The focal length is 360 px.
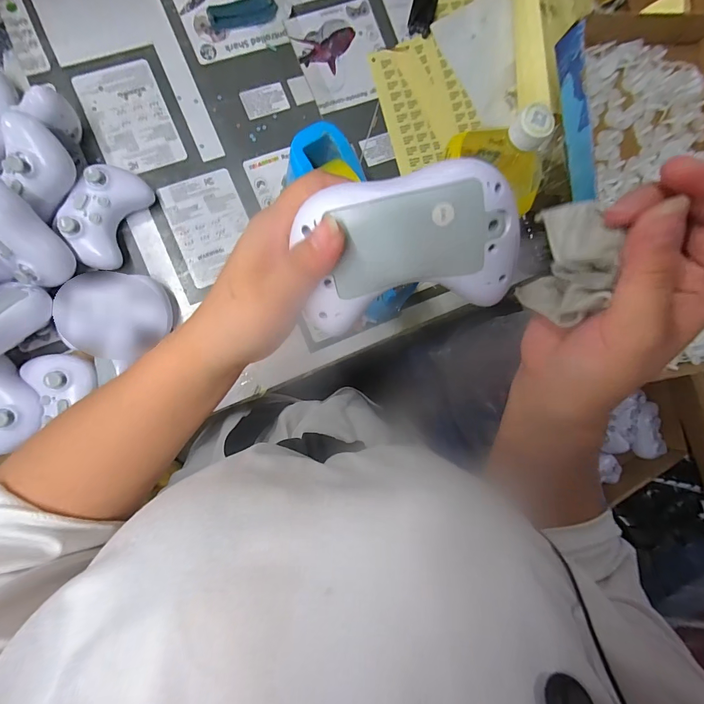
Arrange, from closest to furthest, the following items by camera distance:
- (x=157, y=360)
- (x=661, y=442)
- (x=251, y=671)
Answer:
(x=251, y=671) → (x=157, y=360) → (x=661, y=442)

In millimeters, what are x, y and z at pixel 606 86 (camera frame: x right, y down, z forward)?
(276, -288, 393)

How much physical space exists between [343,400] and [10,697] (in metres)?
0.298

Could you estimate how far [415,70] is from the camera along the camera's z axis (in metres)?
0.495

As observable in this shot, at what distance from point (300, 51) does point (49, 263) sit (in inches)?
15.85

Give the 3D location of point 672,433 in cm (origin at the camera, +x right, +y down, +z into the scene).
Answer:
(65.5, 16.7, 74.1)

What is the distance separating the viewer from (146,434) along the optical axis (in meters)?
0.207

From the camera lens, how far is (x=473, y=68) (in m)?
0.514

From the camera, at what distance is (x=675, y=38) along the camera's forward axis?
413mm

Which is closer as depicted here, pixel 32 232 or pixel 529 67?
pixel 32 232

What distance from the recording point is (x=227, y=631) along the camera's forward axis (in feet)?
0.411

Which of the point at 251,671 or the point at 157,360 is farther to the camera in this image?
the point at 157,360

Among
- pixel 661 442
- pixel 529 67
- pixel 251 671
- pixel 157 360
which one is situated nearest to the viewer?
pixel 251 671

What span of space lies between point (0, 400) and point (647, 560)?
1088 mm

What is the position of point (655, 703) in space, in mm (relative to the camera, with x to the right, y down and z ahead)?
(117, 136, 140)

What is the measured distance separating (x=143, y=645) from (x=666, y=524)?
101.6 centimetres

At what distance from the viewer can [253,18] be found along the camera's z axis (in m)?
0.467

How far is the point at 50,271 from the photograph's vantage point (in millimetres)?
375

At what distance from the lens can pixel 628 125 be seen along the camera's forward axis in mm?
403

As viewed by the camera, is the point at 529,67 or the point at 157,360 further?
the point at 529,67

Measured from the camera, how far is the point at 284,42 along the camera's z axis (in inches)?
18.67

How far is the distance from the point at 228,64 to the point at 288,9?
0.110 meters

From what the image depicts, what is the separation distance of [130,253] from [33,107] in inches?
6.11
